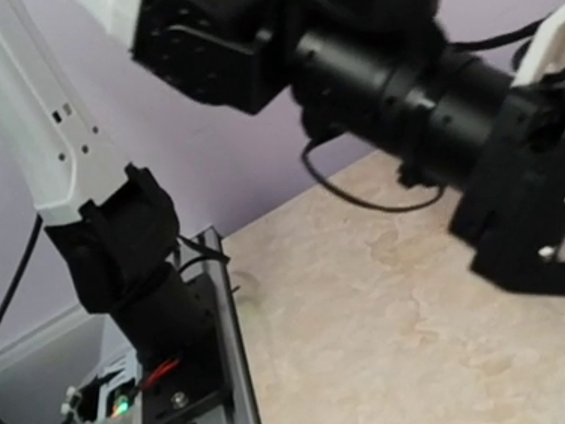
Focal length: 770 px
What's the depth of point 471,343 in this frame? Use centimetres. Tell me briefly.
Around 43.9 cm.

From the camera, how far is point 122,360? Use centimetres. Tell me briefly.
Maybe 65.4 cm.

How much more distant than point 487,172 is point 346,343? Use centimetres. Tell me briefly.
That's about 23.2 cm.

Along the camera's viewing axis, how much farther is point 57,84 than point 442,157? Use centimetres. Tell me briefly.
Around 18.9 cm, I think.

